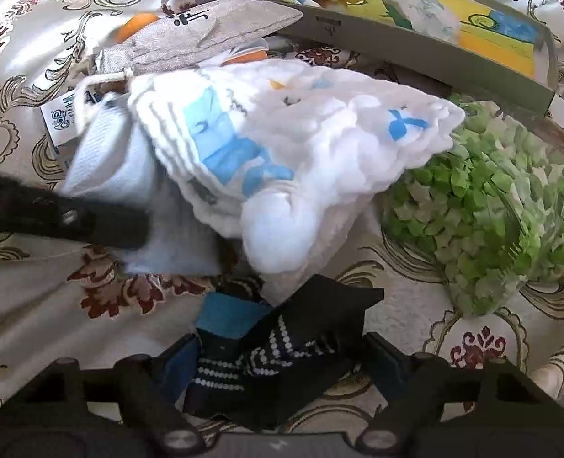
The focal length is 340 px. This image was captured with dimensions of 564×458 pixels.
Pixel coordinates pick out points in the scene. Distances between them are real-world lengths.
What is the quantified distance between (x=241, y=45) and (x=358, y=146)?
0.445ft

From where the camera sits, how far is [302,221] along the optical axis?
0.103 m

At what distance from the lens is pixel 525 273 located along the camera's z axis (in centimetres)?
12.8

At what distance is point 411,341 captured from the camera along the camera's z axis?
155 millimetres

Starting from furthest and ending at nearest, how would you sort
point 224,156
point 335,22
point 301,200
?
point 335,22 > point 224,156 > point 301,200

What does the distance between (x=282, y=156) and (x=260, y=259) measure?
4.2cm

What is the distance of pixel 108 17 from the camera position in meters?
0.276

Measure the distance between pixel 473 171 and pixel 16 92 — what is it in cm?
35.7

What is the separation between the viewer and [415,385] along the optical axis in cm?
7.2

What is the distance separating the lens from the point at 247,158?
0.128 metres

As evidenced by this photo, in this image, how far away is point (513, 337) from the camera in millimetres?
147

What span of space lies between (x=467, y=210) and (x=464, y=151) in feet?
0.110

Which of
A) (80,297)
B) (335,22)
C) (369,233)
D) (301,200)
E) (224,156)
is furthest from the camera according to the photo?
(335,22)

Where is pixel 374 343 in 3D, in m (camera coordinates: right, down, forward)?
(0.036, 0.044, 0.122)

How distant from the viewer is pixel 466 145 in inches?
6.45

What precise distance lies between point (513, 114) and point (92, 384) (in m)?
0.267

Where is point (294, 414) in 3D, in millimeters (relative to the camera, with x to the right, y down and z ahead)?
(5, 82, 134)

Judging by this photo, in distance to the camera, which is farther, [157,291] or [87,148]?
[157,291]

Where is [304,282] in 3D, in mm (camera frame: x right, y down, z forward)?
(10, 23, 144)

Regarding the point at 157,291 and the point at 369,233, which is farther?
the point at 369,233

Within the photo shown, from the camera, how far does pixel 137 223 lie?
0.126 meters

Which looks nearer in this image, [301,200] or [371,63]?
[301,200]

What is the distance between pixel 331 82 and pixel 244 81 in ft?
0.145
